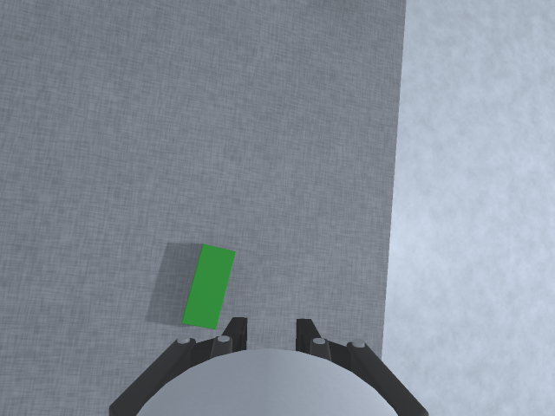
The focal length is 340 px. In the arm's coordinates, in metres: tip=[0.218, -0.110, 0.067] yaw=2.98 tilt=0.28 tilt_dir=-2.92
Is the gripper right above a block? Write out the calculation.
Block: at (208, 287)
Where the gripper would land: (228, 288)
Offset right in the picture ≈ -0.020 m
Offset up in the picture ≈ 0.005 m
Picture right, in the arm's axes = (cos(yaw), sin(yaw)) = (cos(2.98), sin(2.98)) = (-0.987, 0.161)
Picture up, in the arm's axes = (-sin(yaw), cos(yaw)) = (-0.161, -0.987)
Move = offset right · picture right + offset up · picture up = -0.020 · (-0.987, 0.161) + 0.005 · (-0.161, -0.987) = (0.019, -0.008) m
New position = tip + move = (0.218, -0.110) + (0.019, -0.008) = (0.237, -0.118) m
Length of the move = √(0.019² + (-0.008)²) = 0.021 m
Lined up (within 0.02 m)? 0.021 ≥ 0.02, so no
